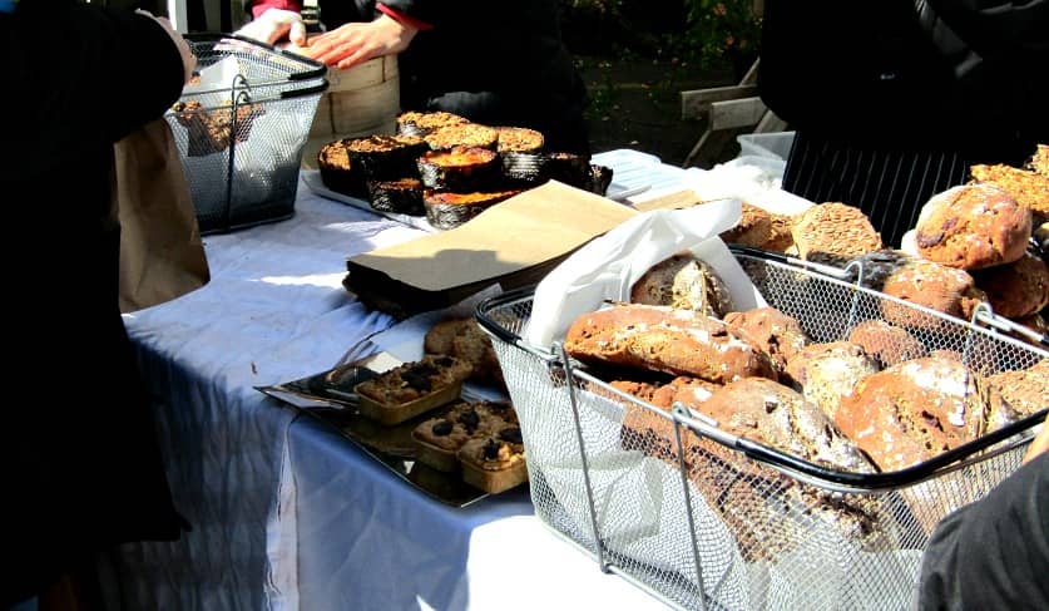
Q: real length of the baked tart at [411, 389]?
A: ~0.4 feet
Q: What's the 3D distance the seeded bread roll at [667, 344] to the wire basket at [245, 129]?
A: ~2.7 feet
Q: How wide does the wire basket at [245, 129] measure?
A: ~0.8 feet
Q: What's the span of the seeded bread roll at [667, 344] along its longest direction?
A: ~0.6 feet
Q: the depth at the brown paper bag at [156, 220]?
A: ~5.3 feet
